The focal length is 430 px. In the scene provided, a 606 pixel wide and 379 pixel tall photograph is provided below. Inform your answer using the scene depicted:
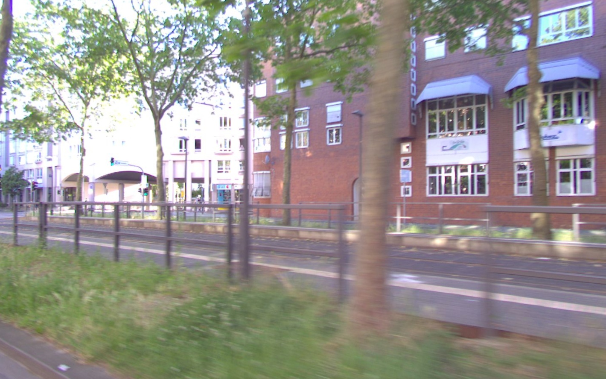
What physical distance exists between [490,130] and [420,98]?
4.79m

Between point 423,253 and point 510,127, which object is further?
point 510,127

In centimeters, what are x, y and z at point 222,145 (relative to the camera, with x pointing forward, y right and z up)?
(5415, -1034, 552)

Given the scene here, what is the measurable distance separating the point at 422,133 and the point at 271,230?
17.6 metres

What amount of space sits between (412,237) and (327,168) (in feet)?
72.8

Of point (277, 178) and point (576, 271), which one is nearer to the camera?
point (576, 271)

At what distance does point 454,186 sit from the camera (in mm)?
28591

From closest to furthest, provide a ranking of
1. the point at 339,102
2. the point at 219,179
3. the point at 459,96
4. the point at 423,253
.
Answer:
1. the point at 423,253
2. the point at 459,96
3. the point at 339,102
4. the point at 219,179

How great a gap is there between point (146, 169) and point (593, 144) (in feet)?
159

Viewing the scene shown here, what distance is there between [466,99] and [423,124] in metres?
5.01

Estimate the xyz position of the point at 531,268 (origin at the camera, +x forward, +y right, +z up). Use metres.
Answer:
(8.76, 4.60, -1.55)

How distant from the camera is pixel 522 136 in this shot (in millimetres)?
25741

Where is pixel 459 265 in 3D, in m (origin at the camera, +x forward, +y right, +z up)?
(8.94, 3.24, -1.53)

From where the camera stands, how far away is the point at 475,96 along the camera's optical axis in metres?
27.9

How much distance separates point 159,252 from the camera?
8.30 m

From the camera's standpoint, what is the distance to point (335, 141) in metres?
34.4

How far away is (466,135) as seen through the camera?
2815 centimetres

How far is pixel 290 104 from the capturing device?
1878cm

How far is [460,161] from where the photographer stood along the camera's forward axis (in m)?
28.2

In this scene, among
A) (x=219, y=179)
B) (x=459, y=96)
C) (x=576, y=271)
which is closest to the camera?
(x=576, y=271)

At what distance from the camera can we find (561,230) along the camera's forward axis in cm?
1355

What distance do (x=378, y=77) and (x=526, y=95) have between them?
1009 inches

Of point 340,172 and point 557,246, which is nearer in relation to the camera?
point 557,246
